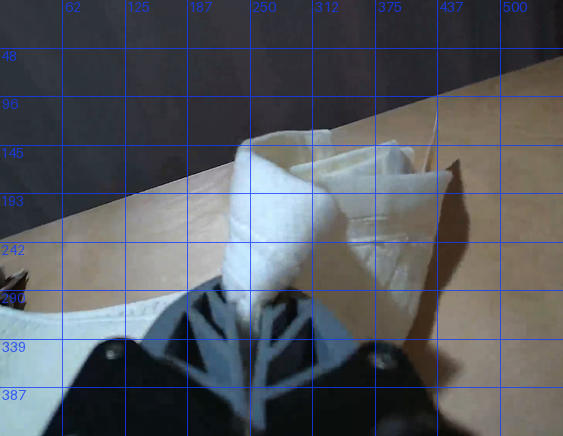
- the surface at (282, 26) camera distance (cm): 75.8
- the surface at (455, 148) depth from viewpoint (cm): 28.7
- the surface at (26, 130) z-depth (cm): 86.1
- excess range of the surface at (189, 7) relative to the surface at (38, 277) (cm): 38.3
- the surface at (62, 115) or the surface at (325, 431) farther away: surface at (62, 115)
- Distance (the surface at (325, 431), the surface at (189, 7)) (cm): 82.9
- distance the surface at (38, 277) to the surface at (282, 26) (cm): 67.3
